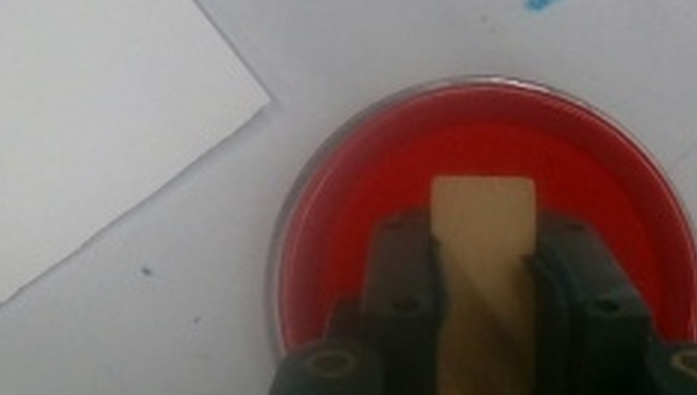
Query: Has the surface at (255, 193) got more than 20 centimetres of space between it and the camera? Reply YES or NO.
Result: NO.
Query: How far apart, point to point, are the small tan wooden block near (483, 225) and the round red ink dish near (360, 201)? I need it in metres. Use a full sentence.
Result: distance from the small tan wooden block near (483, 225) to the round red ink dish near (360, 201) is roughly 0.032 metres
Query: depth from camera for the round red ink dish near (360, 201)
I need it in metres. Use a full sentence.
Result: The round red ink dish near (360, 201) appears at a camera distance of 0.118 metres.
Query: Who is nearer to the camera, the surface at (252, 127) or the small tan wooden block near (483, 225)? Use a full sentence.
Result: The surface at (252, 127) and the small tan wooden block near (483, 225) differ in depth, and the closer of them is the small tan wooden block near (483, 225).
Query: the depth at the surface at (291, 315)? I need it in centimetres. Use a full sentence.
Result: In camera coordinates, the surface at (291, 315) has a depth of 11.2 centimetres.
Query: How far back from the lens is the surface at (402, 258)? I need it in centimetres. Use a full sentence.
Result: Measured from the camera, the surface at (402, 258) is 8.5 centimetres away.
